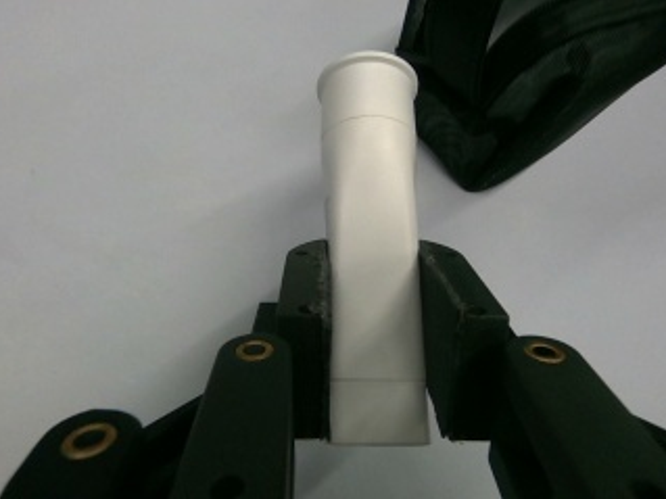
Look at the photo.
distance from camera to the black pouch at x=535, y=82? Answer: 13.1 cm
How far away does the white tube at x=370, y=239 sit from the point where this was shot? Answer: 9.8 cm
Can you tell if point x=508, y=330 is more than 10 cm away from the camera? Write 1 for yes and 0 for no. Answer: 0
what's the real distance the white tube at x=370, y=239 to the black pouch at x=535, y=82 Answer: 7.6 cm
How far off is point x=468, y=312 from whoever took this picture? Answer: 7.5 cm
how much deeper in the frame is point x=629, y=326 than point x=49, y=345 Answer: 2.3 cm
